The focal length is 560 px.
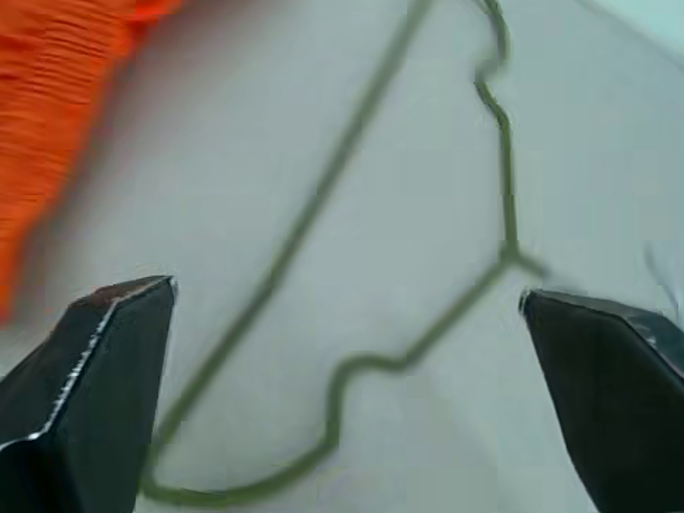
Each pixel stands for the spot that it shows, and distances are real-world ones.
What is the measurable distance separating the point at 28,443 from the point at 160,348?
0.123ft

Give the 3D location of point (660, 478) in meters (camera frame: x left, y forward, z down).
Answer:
(-0.039, 0.069, 0.027)

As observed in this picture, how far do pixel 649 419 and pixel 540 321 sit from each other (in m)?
0.03

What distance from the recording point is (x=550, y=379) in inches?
3.77

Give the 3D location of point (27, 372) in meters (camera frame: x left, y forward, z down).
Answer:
(0.037, 0.062, 0.014)

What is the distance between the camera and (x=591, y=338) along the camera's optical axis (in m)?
0.08

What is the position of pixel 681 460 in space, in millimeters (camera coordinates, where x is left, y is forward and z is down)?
(-39, 66, 24)

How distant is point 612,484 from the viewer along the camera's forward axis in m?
0.08

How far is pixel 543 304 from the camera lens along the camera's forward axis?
9.7cm

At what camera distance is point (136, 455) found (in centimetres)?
7.7

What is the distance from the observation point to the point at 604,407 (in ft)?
0.26

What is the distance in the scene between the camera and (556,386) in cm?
9.3

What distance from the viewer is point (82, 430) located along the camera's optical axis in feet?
0.20

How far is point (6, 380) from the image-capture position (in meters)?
0.06
